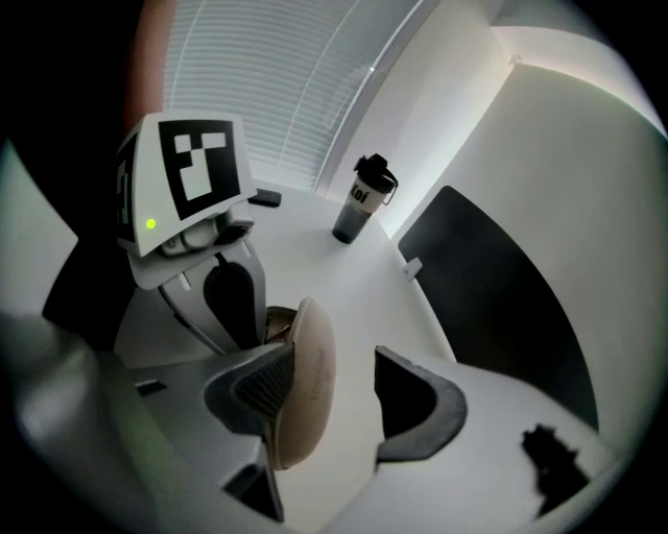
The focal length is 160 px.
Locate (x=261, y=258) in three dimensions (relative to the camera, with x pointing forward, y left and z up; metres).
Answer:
(0.283, 0.140, 0.015)

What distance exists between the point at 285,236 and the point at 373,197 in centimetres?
21.2

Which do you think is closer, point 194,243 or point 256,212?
point 194,243

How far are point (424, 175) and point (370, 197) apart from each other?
0.441m

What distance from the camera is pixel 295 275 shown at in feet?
0.953

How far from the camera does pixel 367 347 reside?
254 mm

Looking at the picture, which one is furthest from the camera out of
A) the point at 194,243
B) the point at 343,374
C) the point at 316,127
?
the point at 316,127

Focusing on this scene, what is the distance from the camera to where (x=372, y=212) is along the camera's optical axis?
0.352m

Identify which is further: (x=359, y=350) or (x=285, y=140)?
(x=285, y=140)

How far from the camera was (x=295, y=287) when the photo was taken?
0.275 m

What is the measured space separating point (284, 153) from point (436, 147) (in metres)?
0.574

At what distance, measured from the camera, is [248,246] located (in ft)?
0.484

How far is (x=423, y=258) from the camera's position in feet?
1.316

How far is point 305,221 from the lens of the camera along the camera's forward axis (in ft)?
1.351

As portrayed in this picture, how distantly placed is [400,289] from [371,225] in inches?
10.55

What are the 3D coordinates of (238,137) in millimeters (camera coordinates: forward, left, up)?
(97, 81, 108)

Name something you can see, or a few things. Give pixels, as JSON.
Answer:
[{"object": "lid", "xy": [302, 386]}]

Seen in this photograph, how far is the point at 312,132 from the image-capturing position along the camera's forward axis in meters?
0.431
